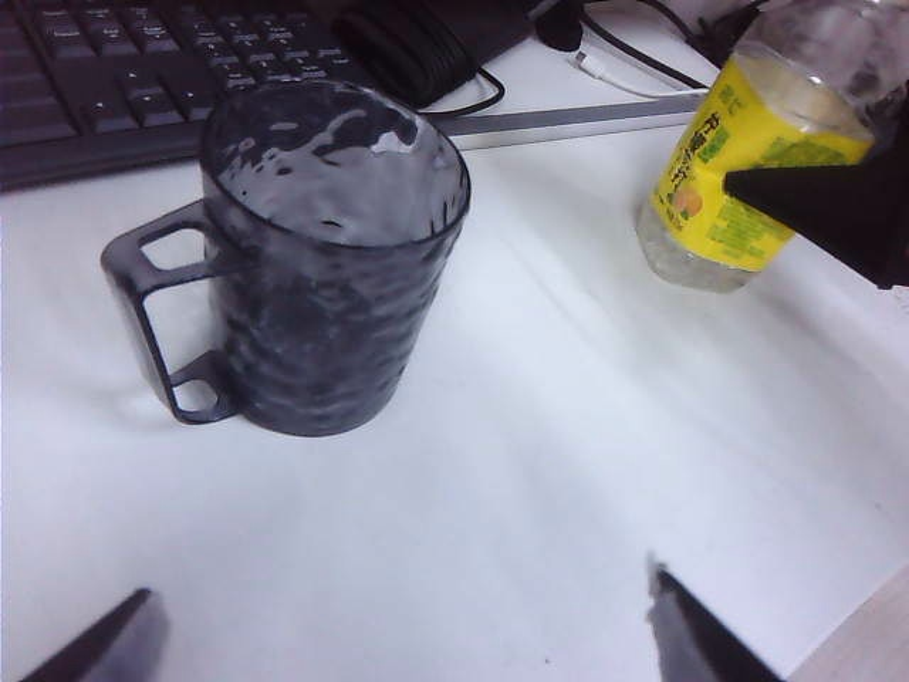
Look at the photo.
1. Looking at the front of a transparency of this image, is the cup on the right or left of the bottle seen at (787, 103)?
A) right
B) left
B
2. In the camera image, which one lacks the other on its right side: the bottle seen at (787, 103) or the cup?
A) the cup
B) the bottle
B
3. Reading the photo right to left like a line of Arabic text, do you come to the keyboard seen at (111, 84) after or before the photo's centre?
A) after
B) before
A
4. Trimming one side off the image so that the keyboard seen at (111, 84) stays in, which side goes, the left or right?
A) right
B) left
A
